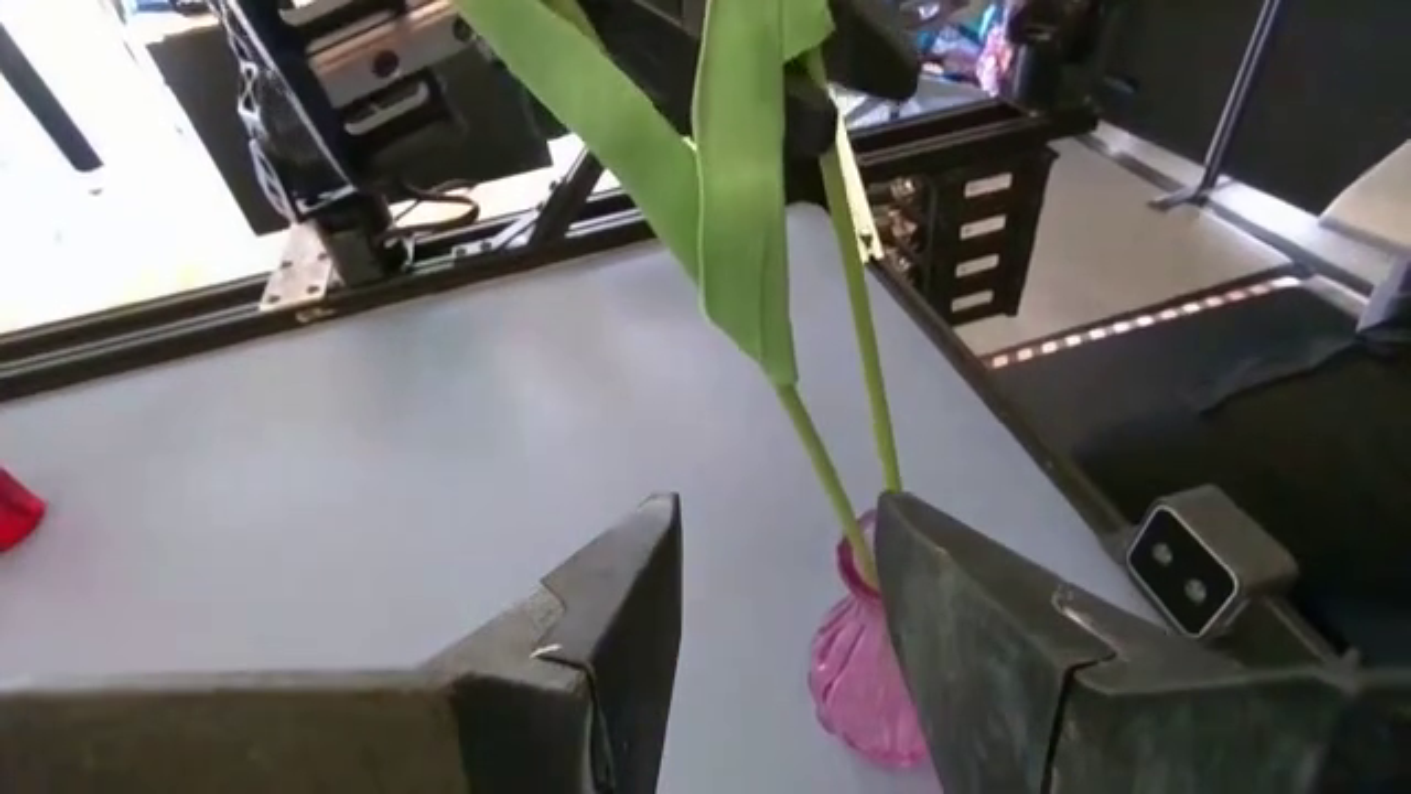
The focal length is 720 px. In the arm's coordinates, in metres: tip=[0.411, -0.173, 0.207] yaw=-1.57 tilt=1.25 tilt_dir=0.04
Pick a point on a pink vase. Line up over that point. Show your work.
Pink vase: at (854, 673)
Where the gripper would land: below the image
Gap right in the image ≈ 0.022 m
Gap up in the image ≈ 0.057 m
Image right, in the arm's axes = (cos(yaw), sin(yaw)) = (cos(-1.57), sin(-1.57)) = (0.001, -1.000)
Image up, in the arm's axes = (-sin(yaw), cos(yaw)) = (1.000, 0.001)
Move = gap right * image right + gap up * image up = 0.022 * (0.001, -1.000) + 0.057 * (1.000, 0.001) = (0.057, -0.022) m
Target = tip + move = (0.411, -0.173) + (0.057, -0.022) = (0.468, -0.195) m
Length of the move = sqrt(0.057^2 + (-0.022)^2) = 0.061 m
Already lined up (within 0.02 m)? 0.061 >= 0.02, so no
